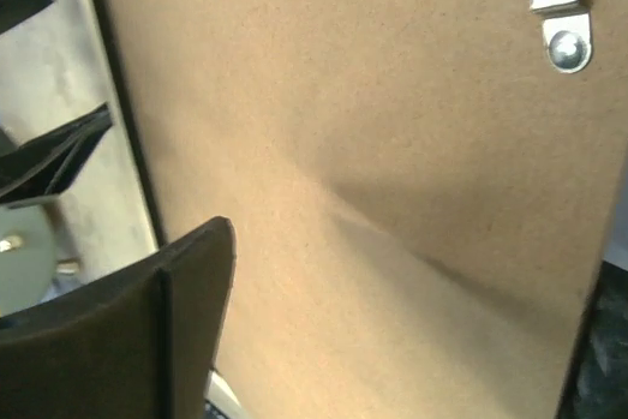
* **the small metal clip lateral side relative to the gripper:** right
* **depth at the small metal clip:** 0.080 m
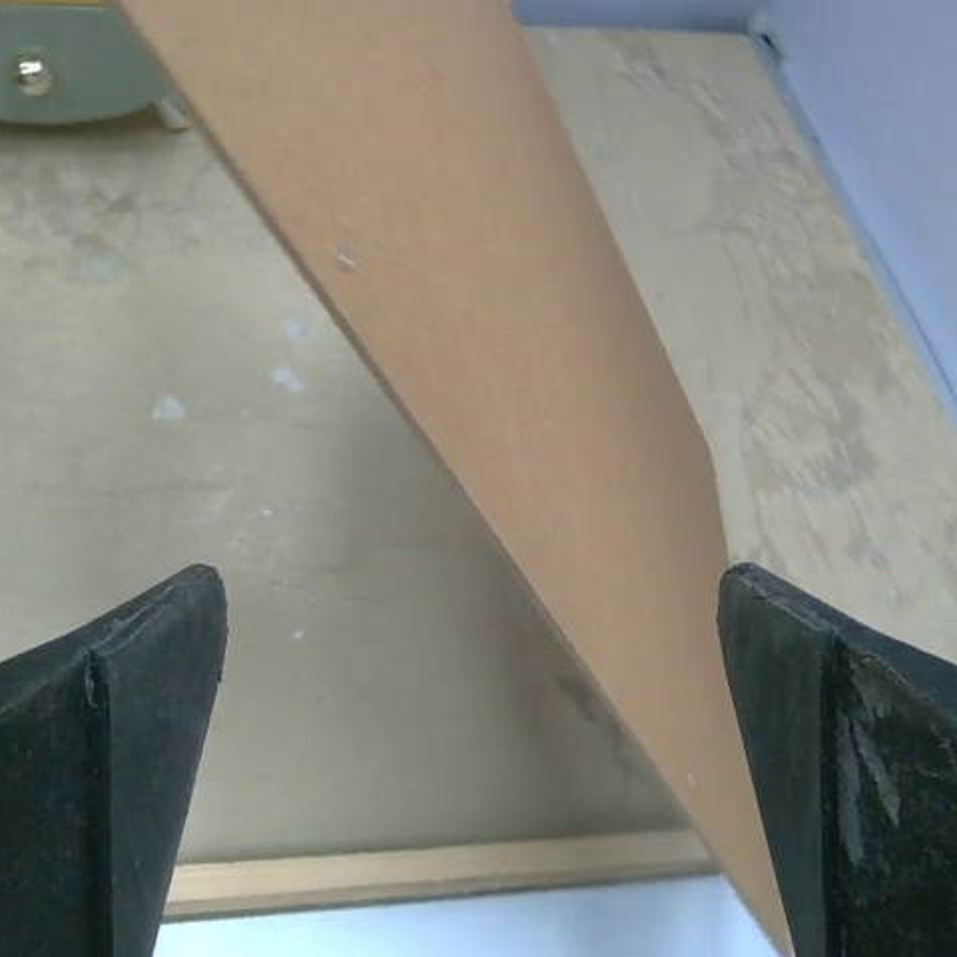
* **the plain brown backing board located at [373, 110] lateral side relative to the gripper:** left
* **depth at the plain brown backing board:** 0.196 m
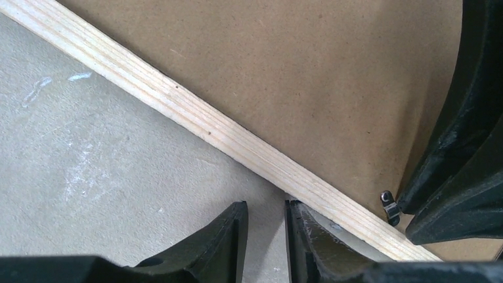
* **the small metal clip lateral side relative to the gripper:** right
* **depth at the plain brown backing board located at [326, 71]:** 0.144 m
